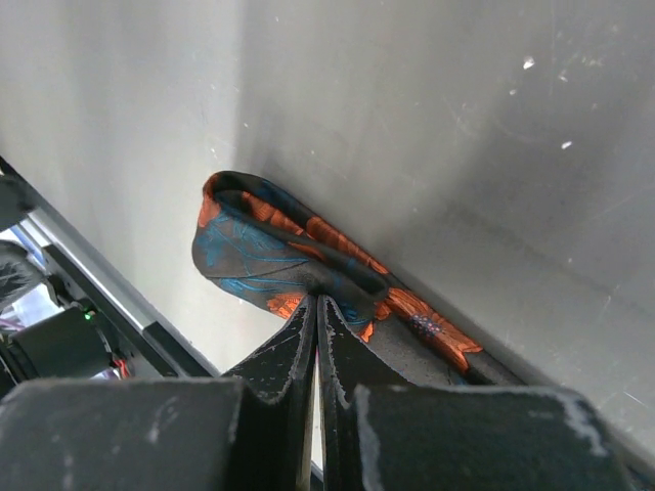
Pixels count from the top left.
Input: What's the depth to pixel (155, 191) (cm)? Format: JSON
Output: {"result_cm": 22.3}
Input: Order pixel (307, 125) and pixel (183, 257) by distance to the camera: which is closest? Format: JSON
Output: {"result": "pixel (307, 125)"}
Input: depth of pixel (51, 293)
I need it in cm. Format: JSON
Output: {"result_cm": 40.4}
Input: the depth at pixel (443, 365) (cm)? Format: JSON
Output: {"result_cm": 13.4}
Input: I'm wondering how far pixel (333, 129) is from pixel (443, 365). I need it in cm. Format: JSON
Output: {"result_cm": 8.8}
